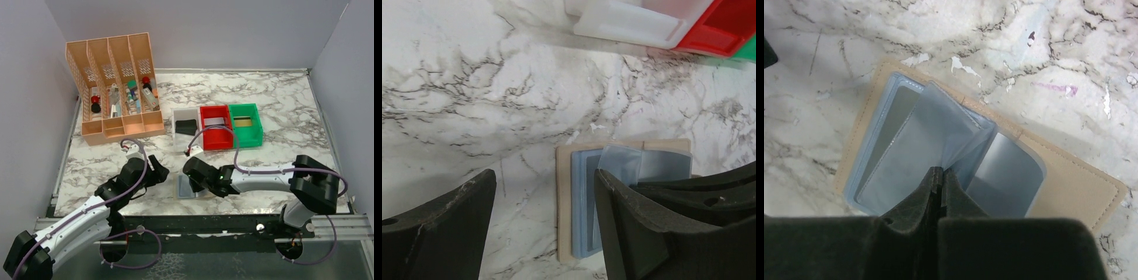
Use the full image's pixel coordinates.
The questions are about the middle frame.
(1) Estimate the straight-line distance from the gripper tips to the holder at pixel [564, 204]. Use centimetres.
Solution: 8.2
